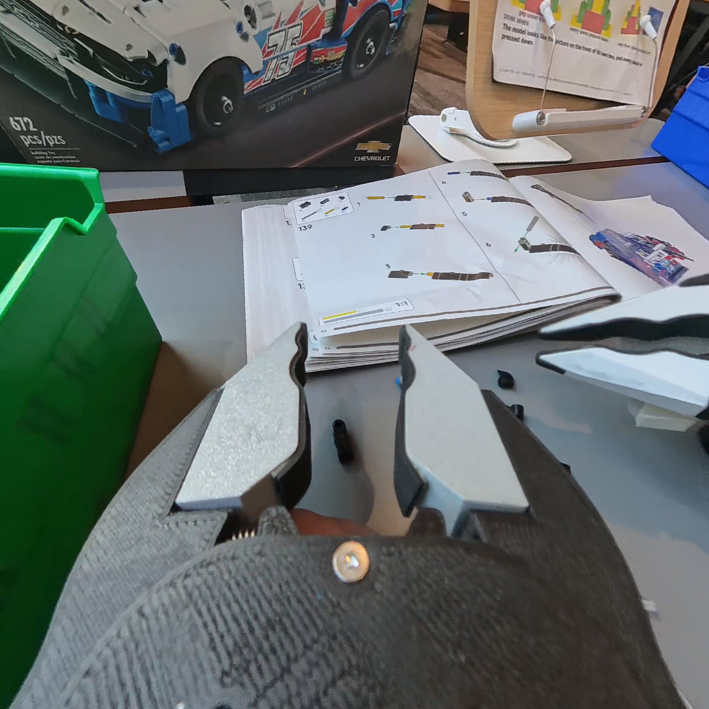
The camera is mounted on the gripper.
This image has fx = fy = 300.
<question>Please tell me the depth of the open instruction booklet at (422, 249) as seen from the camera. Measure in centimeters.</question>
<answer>24.3 cm</answer>
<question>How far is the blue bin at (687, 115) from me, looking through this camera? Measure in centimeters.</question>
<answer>47.0 cm</answer>
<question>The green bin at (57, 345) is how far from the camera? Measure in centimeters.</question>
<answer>10.5 cm</answer>
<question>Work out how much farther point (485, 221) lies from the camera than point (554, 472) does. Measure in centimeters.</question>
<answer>18.5 cm</answer>
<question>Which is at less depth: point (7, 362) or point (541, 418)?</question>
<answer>point (7, 362)</answer>
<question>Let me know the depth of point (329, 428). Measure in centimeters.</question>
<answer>17.9 cm</answer>
